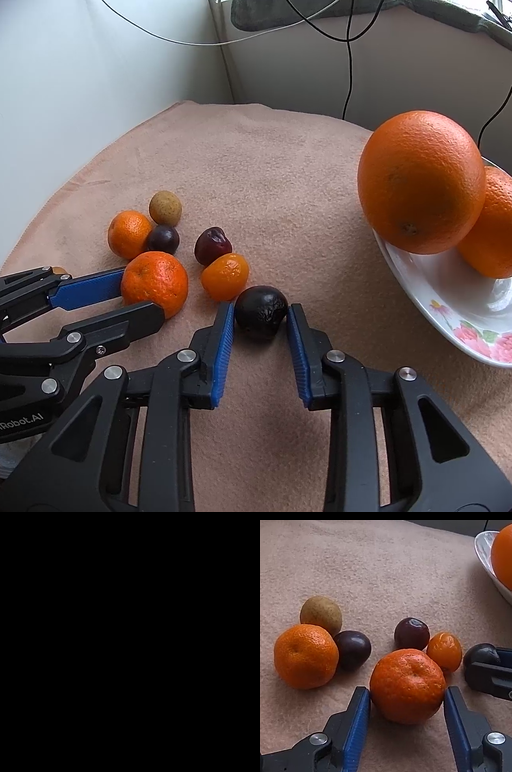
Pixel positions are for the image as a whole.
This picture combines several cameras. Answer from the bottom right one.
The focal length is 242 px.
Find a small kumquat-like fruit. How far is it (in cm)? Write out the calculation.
Pixel: (444, 651)
Edges: (433, 636), (460, 665)
Size in pixels = sqrt((460 - 433)^2 + (665 - 636)^2) = 40 px
True size ≈ 2.6 cm
Distance = focal length * true size / size in pixels = 242 * 2.6 / 40 = 15.7 cm
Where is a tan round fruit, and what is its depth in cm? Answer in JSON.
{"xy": [321, 615], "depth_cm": 14.4}
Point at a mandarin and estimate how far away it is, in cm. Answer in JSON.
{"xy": [408, 684], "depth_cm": 11.2}
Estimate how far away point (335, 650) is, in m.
0.127
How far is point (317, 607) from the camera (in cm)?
14.5
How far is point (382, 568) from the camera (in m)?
0.219
